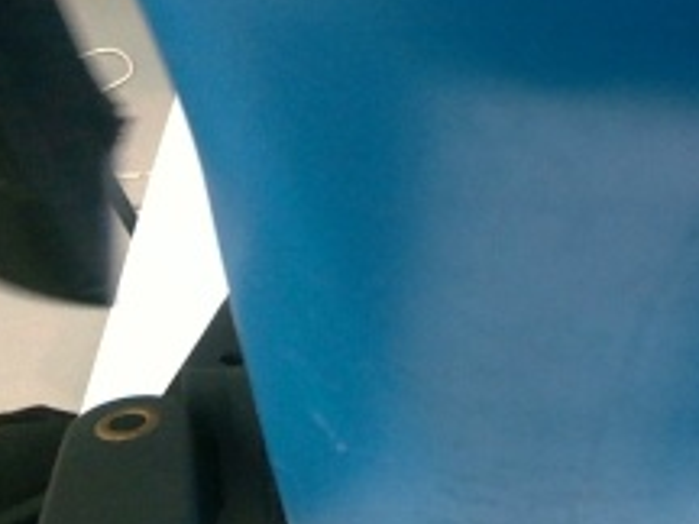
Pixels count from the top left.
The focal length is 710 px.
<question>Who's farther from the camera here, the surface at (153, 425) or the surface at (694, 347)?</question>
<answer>The surface at (153, 425)</answer>
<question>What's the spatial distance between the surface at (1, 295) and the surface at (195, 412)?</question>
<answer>1347 millimeters</answer>
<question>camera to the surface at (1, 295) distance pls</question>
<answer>1292 millimeters</answer>
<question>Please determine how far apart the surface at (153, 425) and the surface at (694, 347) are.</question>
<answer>52 millimeters</answer>
